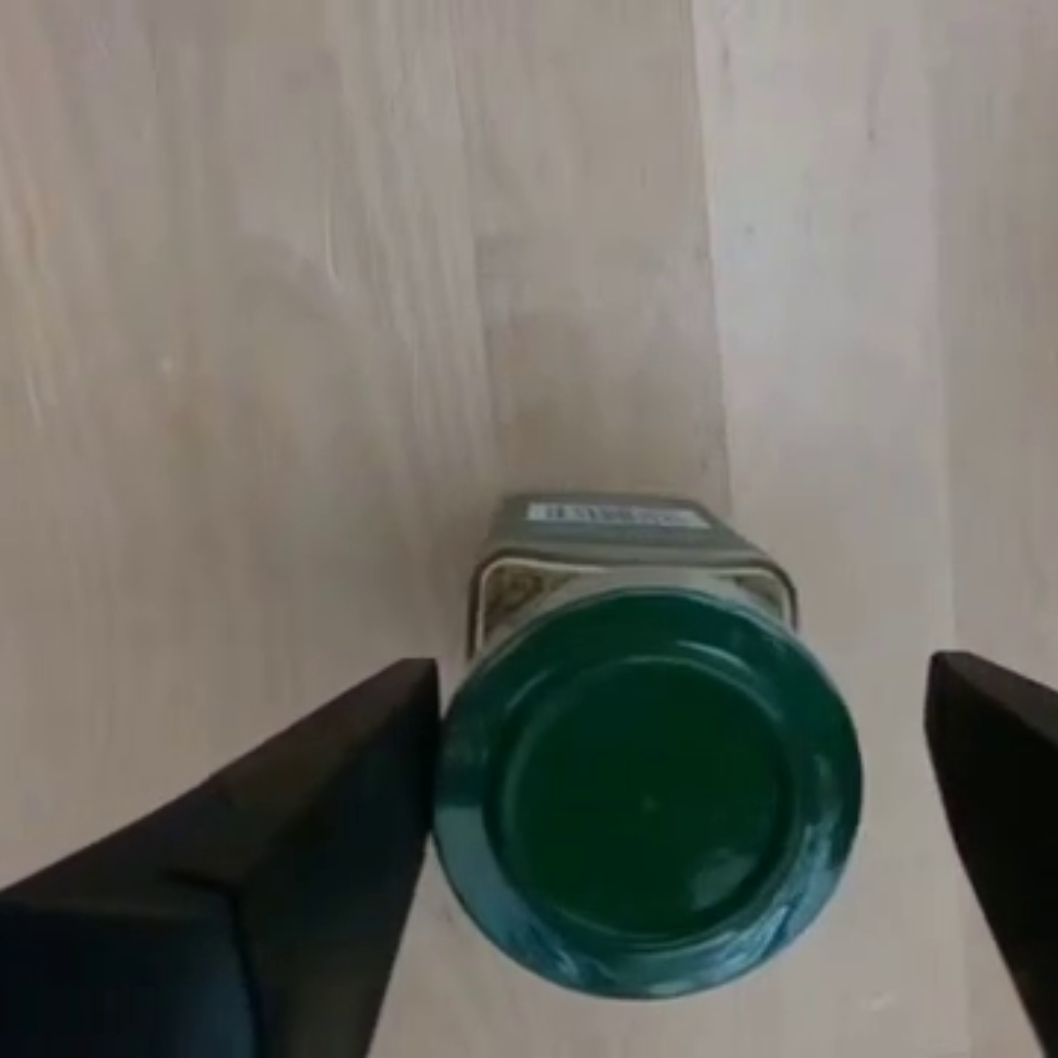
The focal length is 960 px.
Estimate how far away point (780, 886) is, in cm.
9.8
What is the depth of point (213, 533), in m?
0.198
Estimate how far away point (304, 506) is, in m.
0.198
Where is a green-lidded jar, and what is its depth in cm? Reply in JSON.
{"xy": [648, 797], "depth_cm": 9.6}
